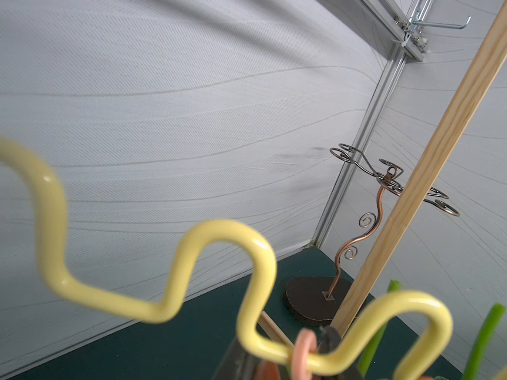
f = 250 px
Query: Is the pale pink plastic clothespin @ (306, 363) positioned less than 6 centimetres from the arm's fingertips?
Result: Yes.
